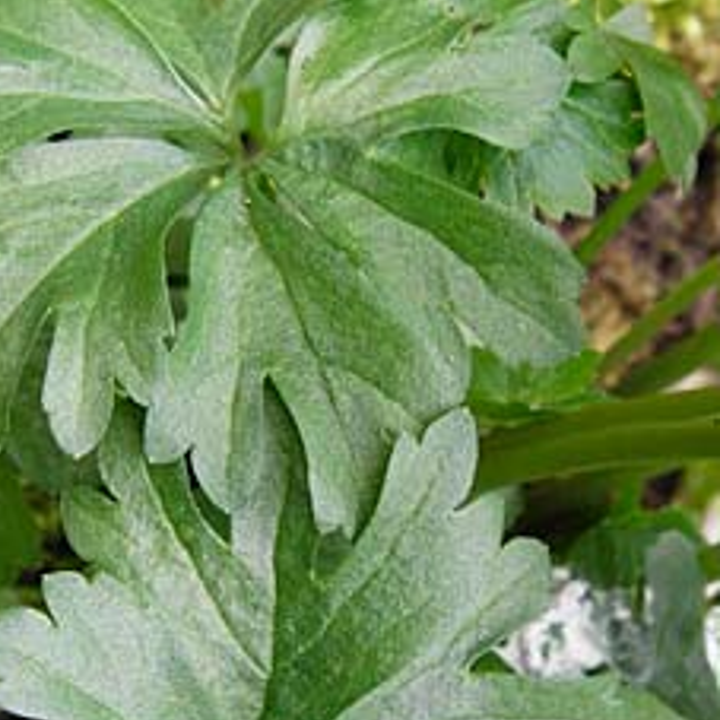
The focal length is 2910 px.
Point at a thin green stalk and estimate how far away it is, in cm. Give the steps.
Pixel: (620, 210)
Endpoints: (582, 261), (661, 160)
Apparent size = √((661 - 582)² + (261 - 160)²) = 128 px
Real size ≈ 1.4 cm
Depth = focal length · real size / apparent size = 2910 · 1.4 / 128 = 31.8 cm
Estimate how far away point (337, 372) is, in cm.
27.3
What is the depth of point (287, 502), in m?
0.282
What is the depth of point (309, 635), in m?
0.284
